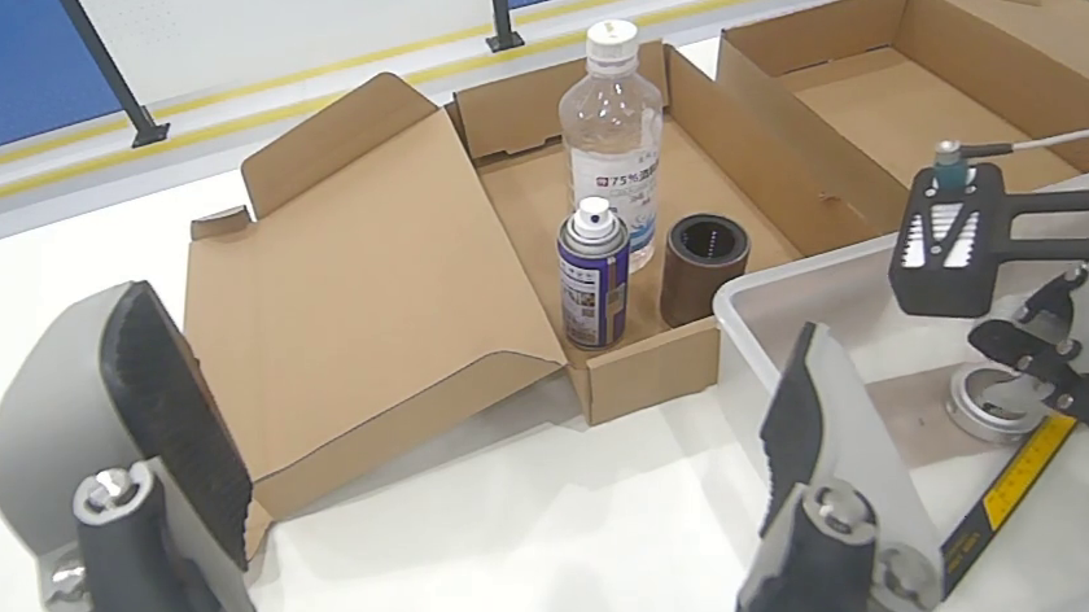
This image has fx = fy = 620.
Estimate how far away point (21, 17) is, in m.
2.148
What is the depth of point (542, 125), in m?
0.590
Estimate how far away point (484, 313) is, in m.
0.396
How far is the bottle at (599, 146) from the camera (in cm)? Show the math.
True size: about 6.0 cm
Opposite edges: (565, 146), (659, 146)
Size in pixels = 659 - 565 = 94 px
Distance = focal length * true size / size in pixels = 620 * 6.0 / 94 = 39.6 cm
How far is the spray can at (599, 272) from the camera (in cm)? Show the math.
True size: about 4.2 cm
Opposite edges: (560, 272), (628, 272)
Size in pixels = 628 - 560 = 68 px
Distance = focal length * true size / size in pixels = 620 * 4.2 / 68 = 38.3 cm
